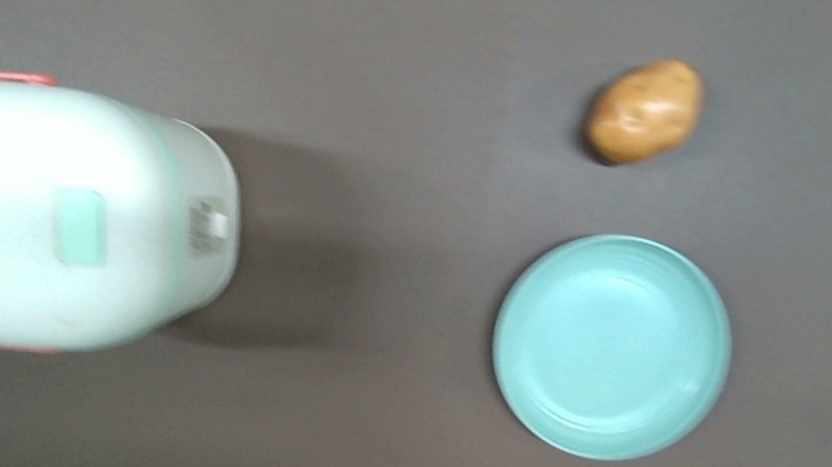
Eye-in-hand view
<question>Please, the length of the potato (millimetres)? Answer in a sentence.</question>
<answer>I'd guess 93 millimeters.</answer>
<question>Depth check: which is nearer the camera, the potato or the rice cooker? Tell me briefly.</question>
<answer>the rice cooker</answer>
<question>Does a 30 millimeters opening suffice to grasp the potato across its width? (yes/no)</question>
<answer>no</answer>
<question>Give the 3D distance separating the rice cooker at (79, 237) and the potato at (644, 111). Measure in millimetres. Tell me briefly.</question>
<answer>Estimated: 391 millimeters.</answer>
